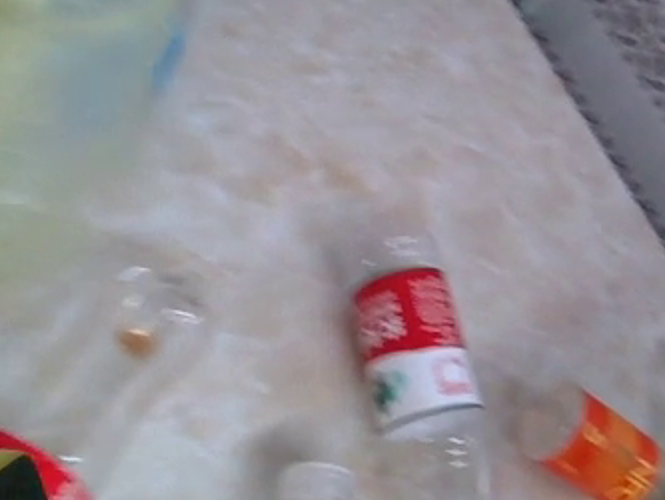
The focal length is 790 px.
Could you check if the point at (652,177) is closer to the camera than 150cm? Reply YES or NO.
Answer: YES
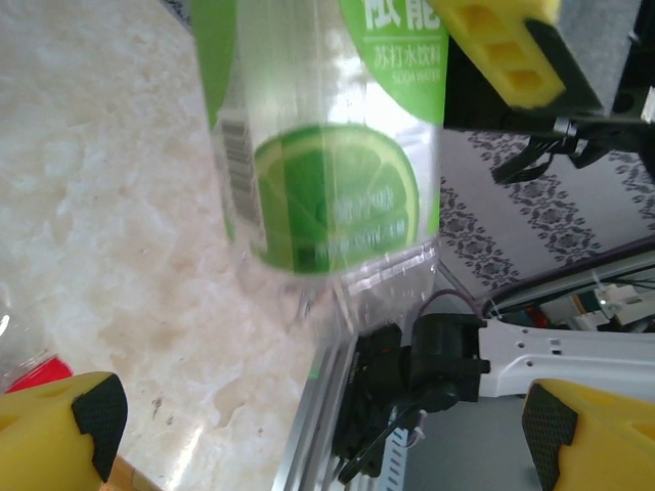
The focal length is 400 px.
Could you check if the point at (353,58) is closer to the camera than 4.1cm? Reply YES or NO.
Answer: NO
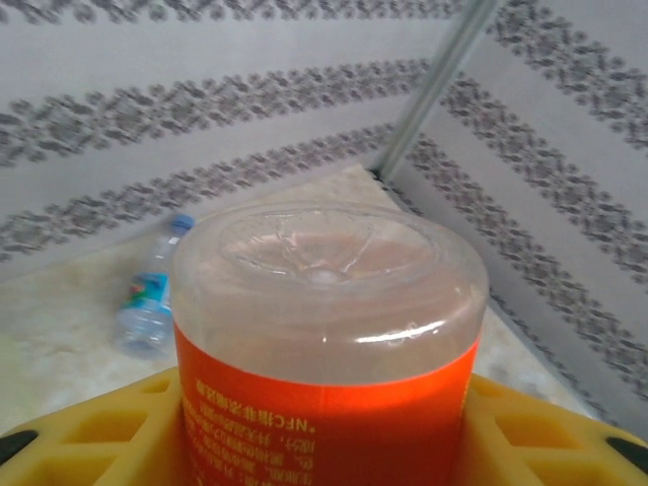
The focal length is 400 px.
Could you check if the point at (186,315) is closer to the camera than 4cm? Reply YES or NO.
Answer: NO
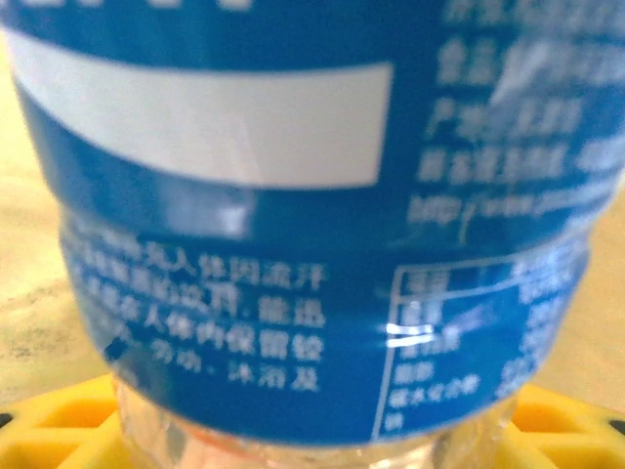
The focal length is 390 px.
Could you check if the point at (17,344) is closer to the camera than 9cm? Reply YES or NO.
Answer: NO
